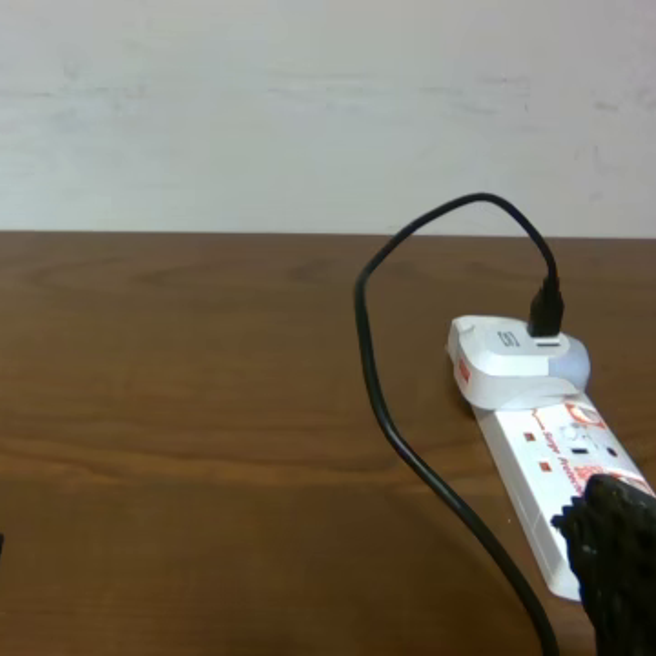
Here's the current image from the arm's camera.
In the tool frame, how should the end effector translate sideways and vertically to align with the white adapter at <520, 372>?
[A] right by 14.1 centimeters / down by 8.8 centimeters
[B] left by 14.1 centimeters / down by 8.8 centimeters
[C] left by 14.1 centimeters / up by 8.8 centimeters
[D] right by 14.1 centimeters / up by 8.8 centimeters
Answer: A
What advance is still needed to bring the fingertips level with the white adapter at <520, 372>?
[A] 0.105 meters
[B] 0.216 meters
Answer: B
